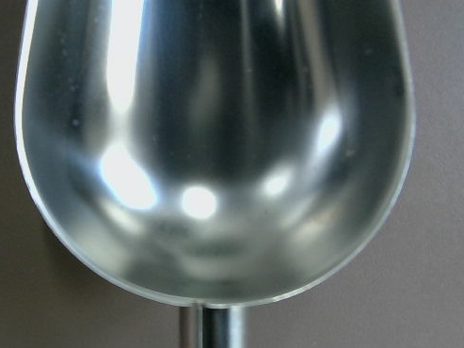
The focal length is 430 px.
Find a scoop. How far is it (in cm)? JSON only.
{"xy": [215, 148], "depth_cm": 13.1}
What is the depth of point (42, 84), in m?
0.112
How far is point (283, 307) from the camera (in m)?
0.161
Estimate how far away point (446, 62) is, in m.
0.148
